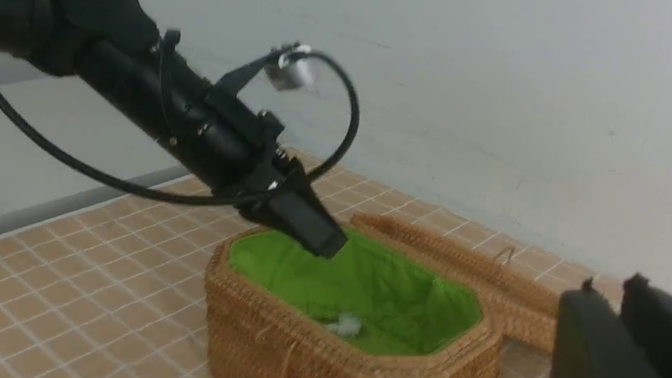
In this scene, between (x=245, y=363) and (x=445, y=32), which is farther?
(x=445, y=32)

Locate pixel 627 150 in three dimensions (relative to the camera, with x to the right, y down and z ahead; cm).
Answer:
(34.1, -4.6, 83.4)

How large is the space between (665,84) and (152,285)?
62.3 cm

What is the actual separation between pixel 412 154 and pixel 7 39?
2.396 ft

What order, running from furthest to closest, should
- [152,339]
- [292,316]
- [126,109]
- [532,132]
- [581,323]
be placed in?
1. [532,132]
2. [152,339]
3. [292,316]
4. [126,109]
5. [581,323]

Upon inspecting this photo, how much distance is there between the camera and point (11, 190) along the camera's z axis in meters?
1.064

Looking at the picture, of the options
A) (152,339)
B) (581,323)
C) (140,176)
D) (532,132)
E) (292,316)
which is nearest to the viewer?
(581,323)

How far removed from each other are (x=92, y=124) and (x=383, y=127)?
0.560 m

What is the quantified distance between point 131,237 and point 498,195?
1.647 feet

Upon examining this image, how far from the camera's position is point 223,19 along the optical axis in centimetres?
130.2

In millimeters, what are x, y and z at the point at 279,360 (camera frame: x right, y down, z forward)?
(-47, 142, 593)

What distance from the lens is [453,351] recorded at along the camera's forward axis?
538mm

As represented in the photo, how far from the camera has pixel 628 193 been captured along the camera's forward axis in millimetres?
851

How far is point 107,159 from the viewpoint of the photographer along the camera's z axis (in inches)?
46.01

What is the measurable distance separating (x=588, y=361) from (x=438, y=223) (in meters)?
0.939

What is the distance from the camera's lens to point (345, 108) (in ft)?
3.831

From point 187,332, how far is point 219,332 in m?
0.123

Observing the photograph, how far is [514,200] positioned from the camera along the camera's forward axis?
3.200 feet

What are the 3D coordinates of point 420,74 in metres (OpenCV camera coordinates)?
(0.121, -0.166, 1.019)

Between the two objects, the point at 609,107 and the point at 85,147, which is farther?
the point at 85,147

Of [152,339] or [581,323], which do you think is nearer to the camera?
[581,323]

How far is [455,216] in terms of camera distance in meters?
1.048

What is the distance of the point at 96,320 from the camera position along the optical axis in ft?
2.550
